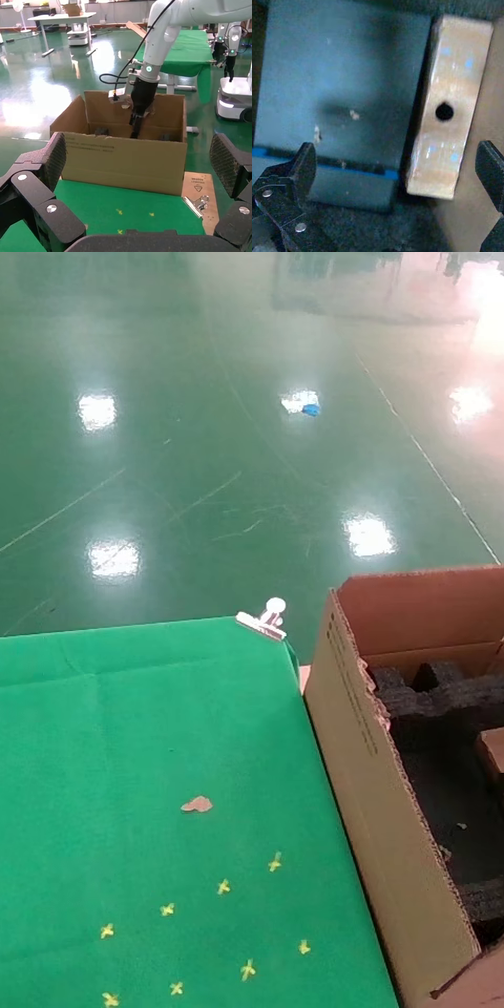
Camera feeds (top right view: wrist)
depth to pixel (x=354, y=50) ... 9.3 in
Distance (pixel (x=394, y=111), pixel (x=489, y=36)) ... 4.3 in
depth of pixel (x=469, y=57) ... 9.1 in
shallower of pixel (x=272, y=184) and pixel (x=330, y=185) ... Pixel (x=272, y=184)
